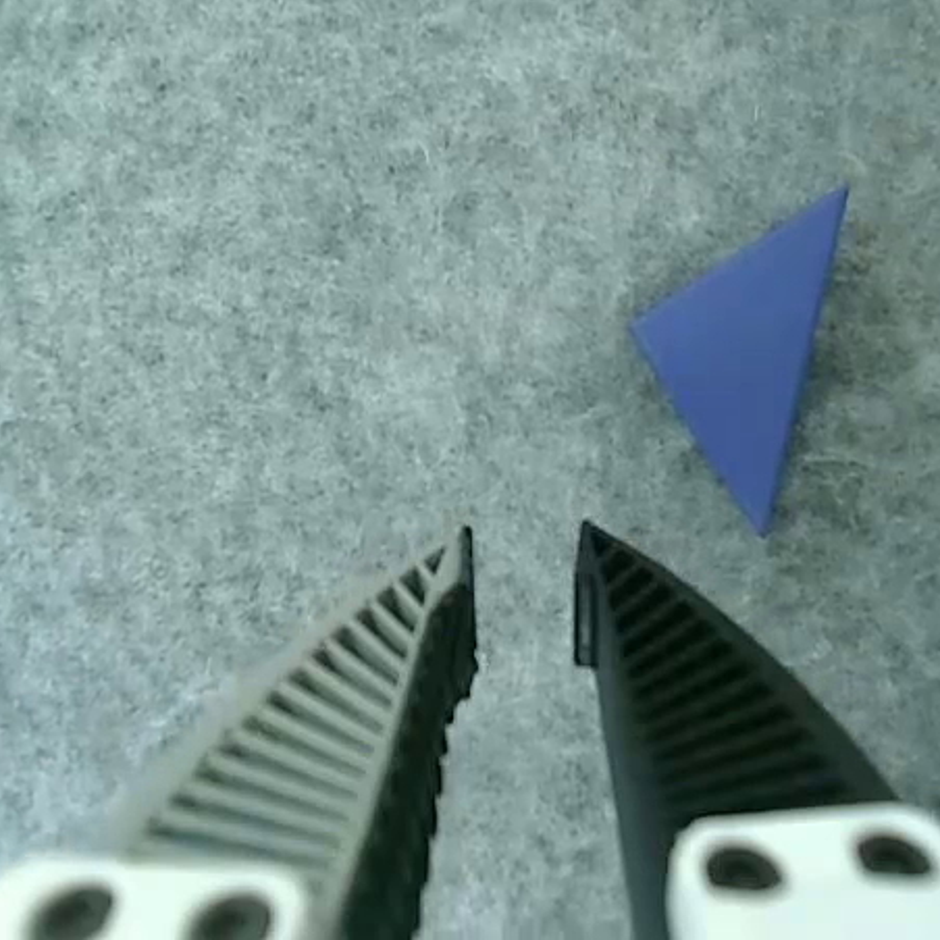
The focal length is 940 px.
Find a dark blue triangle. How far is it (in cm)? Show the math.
Location: (728, 346)
Opposite edges: (636, 321), (808, 362)
Apparent span = √((808 − 636)² + (362 − 321)²) = 177 px
Real span ≈ 3.3 cm
Depth = focal length × real span / apparent span = 940 × 3.3 / 177 = 17.5 cm
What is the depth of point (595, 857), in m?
0.186
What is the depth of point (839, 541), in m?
0.185
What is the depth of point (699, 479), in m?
0.186
